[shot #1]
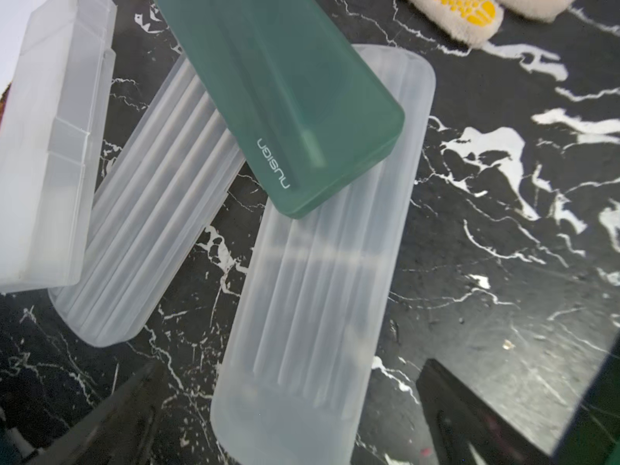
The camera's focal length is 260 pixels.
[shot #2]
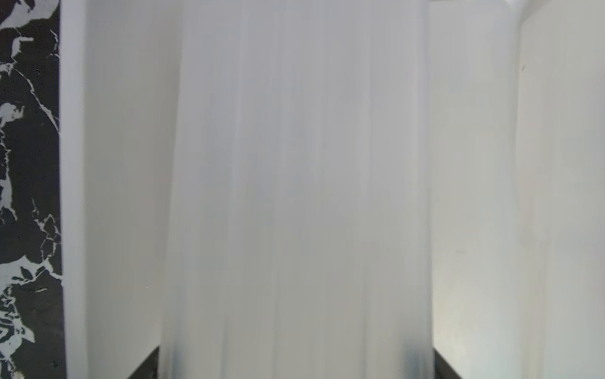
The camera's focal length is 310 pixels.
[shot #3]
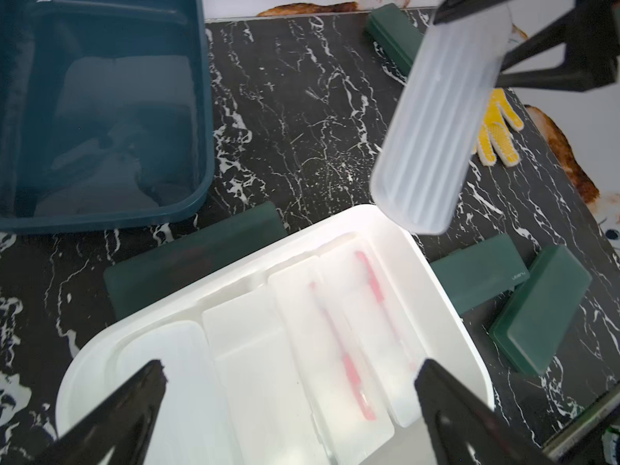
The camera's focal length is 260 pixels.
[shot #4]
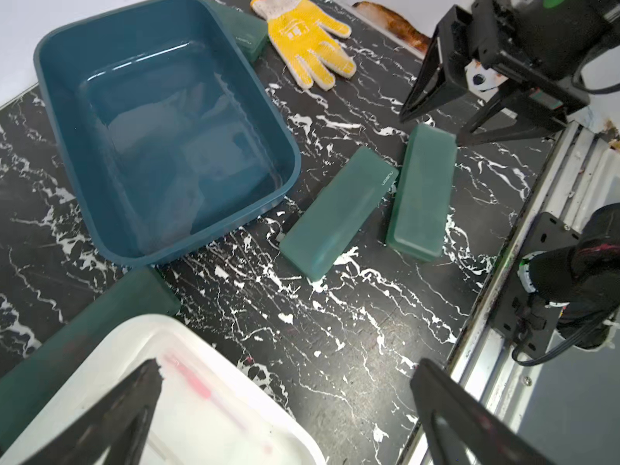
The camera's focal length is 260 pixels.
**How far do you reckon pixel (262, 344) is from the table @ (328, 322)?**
3.4 in

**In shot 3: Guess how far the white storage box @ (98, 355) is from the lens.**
7.9 in

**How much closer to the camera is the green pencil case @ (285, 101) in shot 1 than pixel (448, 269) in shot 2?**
1.1 in

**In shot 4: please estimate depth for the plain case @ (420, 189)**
15.2 in

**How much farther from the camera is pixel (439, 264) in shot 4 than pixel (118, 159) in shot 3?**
3.0 in

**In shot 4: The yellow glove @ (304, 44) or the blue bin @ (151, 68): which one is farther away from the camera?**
The yellow glove

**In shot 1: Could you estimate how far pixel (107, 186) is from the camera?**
7.1 in

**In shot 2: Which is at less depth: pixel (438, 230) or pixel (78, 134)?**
Pixel (78, 134)

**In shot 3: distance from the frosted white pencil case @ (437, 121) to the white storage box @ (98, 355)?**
12.2 in

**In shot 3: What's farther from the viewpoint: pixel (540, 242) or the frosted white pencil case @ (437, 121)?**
Pixel (540, 242)

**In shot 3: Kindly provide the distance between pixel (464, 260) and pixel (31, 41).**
25.4 in

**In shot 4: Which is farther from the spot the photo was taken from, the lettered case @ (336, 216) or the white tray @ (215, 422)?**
The lettered case

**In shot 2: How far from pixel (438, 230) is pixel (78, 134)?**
5.7 in

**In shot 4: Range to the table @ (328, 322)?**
13.2 in

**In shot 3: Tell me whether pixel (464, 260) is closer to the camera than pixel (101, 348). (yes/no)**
No

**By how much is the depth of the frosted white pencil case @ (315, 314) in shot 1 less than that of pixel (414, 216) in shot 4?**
8.7 in

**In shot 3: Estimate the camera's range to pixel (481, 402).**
3.1 in

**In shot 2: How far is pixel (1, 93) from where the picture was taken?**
6.0 in

